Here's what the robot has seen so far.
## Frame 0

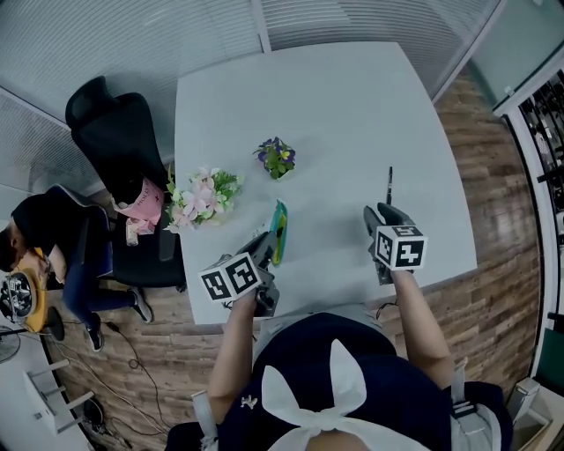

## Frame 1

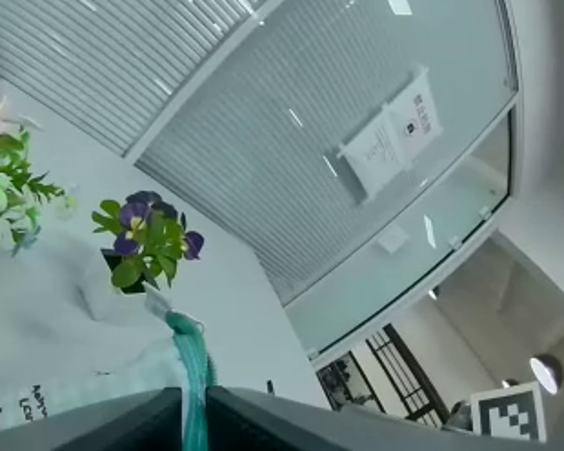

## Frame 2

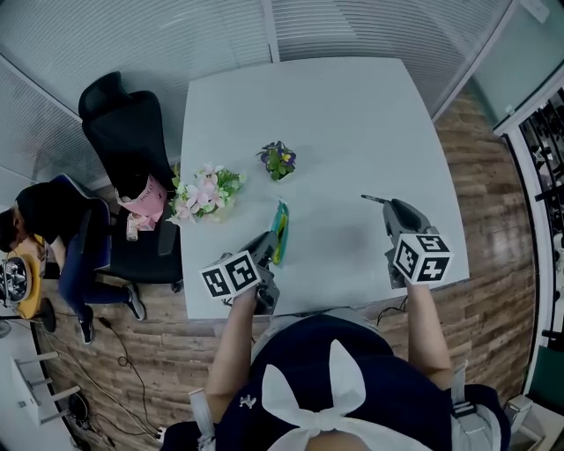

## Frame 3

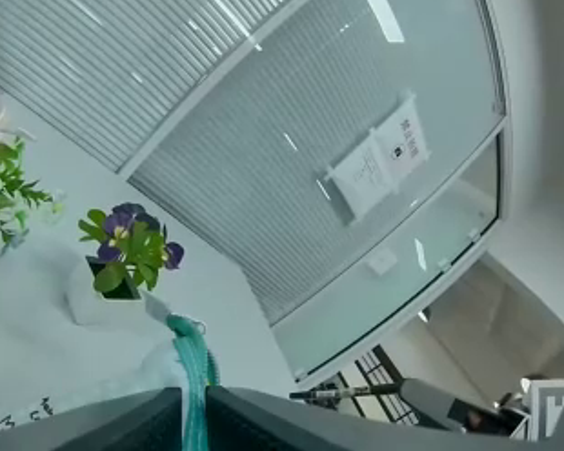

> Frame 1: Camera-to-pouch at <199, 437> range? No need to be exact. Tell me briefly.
Around 84 mm.
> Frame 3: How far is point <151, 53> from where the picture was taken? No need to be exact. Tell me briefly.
About 622 mm from the camera.
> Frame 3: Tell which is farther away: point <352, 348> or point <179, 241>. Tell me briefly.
Point <352, 348>, I'd say.
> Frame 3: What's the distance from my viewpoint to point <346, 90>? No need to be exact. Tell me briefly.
Roughly 950 mm.
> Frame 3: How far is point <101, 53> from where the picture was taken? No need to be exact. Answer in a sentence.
The depth is 554 mm.
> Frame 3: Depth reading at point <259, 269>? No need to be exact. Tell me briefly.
About 1192 mm from the camera.
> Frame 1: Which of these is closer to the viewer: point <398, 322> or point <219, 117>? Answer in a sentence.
It looks like point <219, 117> is nearer.
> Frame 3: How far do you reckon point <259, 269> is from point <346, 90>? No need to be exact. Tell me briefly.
Best guess: 772 mm.
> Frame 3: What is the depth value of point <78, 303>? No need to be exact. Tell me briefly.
About 242 mm.
